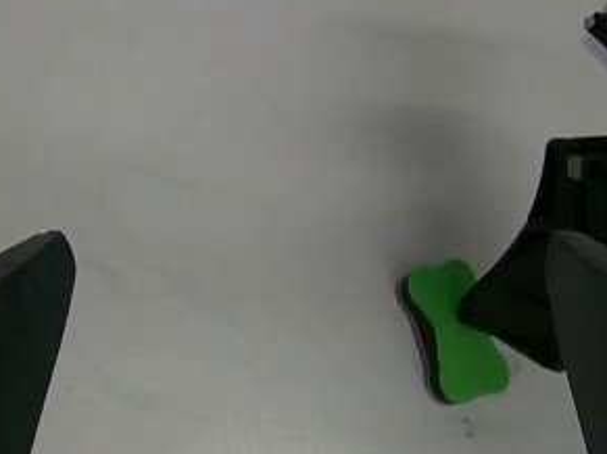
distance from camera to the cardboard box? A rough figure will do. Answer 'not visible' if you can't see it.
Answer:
not visible
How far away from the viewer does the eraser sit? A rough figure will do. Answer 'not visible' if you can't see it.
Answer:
42 cm
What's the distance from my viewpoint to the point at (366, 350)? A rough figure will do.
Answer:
42 cm
